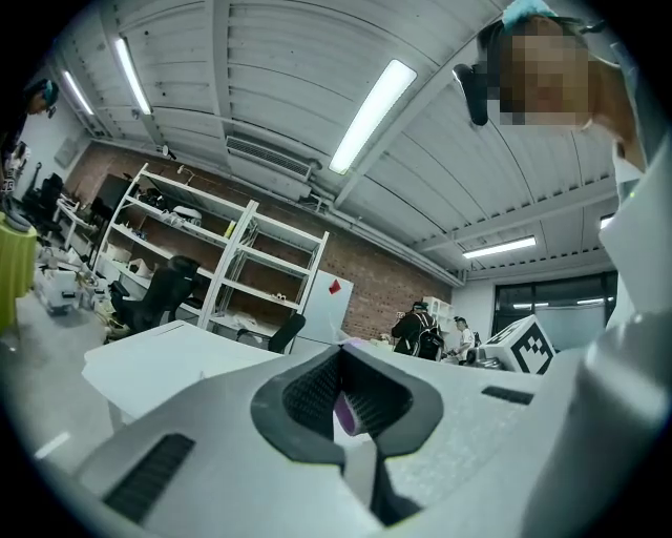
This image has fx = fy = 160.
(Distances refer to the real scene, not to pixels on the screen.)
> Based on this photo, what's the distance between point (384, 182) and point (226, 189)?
2.54 m.
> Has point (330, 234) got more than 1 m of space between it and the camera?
Yes.
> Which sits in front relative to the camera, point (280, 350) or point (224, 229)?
Point (280, 350).
